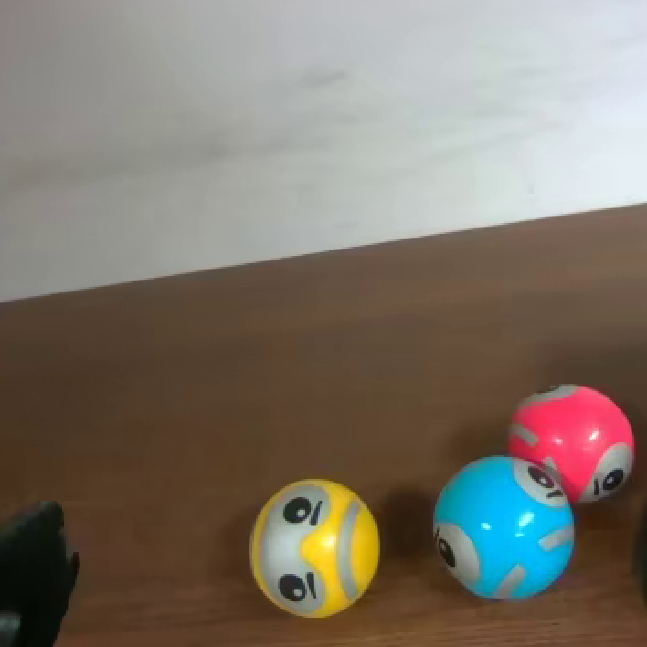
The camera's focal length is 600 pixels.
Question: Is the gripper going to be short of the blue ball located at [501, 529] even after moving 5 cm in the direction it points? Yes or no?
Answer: Yes.

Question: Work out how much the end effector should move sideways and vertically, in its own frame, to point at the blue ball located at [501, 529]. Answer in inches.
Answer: 2.2 right and 4.1 down

